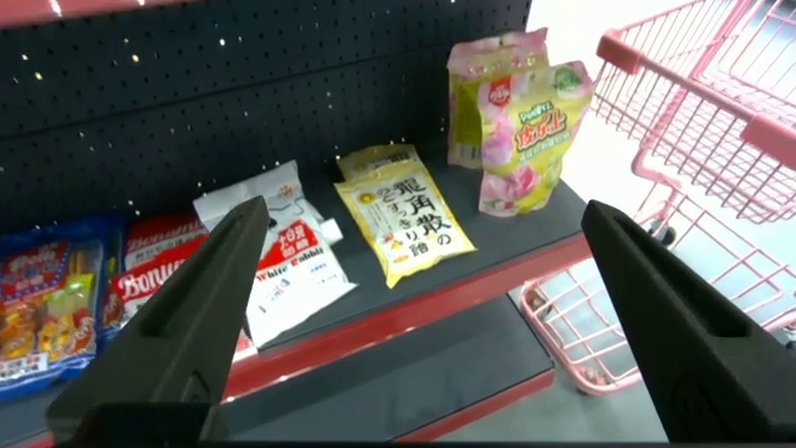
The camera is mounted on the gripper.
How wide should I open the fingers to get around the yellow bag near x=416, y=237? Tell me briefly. Roughly 12.6 cm.
